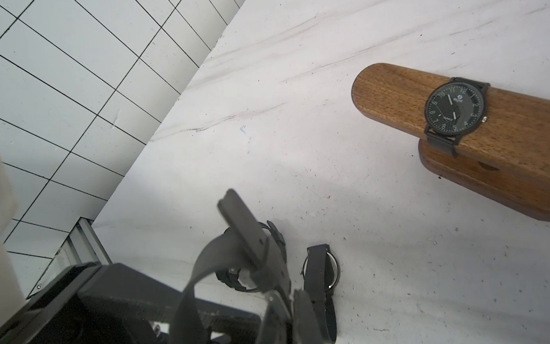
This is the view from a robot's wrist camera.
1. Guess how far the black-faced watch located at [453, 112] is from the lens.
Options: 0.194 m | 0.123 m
0.194 m
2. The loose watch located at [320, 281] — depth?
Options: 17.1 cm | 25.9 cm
25.9 cm
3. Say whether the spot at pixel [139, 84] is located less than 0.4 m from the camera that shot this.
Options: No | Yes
No
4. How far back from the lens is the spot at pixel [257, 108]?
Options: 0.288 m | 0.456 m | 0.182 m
0.456 m
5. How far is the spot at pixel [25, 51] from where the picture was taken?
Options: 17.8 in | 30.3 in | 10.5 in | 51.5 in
17.8 in
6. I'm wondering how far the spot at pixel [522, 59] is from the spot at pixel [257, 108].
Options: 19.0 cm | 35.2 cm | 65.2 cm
35.2 cm
